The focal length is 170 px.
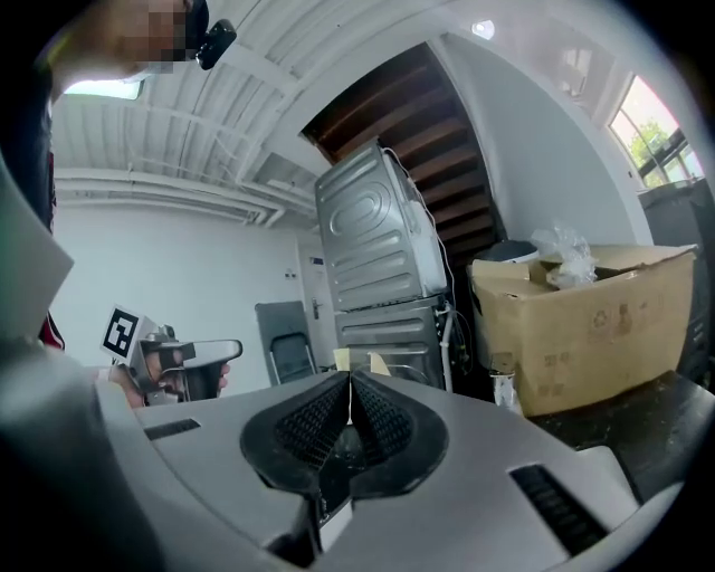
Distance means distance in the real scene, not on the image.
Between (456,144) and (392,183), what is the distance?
3.824ft

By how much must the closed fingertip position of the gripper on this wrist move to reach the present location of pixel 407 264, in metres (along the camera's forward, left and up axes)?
(0.530, -0.203, 0.134)

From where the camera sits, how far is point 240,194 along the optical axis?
4.837ft

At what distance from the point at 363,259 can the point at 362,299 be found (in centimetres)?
18.2

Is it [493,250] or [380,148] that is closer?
[380,148]

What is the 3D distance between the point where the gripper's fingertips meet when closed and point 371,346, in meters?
0.672

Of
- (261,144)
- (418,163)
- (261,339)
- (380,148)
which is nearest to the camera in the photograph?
(380,148)

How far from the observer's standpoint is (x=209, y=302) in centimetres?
143.5

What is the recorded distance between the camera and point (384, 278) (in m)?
0.693

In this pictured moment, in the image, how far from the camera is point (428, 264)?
24.49 inches

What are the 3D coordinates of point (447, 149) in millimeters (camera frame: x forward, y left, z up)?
(1172, -821, 1232)

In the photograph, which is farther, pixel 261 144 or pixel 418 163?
pixel 418 163

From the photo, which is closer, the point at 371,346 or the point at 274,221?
the point at 371,346

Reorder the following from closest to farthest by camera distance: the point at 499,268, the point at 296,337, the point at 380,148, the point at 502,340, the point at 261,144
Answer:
1. the point at 502,340
2. the point at 499,268
3. the point at 380,148
4. the point at 261,144
5. the point at 296,337

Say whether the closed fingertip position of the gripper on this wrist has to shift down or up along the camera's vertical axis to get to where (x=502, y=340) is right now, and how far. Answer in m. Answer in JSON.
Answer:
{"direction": "down", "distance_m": 0.070}

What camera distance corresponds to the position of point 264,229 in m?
2.091

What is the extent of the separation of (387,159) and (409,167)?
3.006 feet

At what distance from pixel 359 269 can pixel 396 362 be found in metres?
0.438

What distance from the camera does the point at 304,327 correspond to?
205.3 centimetres

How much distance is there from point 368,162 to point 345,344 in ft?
3.018

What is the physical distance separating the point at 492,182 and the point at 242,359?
3166 mm

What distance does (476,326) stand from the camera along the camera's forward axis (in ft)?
3.407

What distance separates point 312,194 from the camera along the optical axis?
1841mm

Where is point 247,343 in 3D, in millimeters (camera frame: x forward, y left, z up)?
(1629, 1210, -649)

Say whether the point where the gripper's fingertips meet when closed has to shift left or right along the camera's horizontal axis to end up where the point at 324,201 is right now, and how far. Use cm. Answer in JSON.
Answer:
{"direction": "left", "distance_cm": 17.6}

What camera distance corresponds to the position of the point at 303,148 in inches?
48.93

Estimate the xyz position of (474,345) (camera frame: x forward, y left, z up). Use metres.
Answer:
(1.061, -0.869, -0.449)
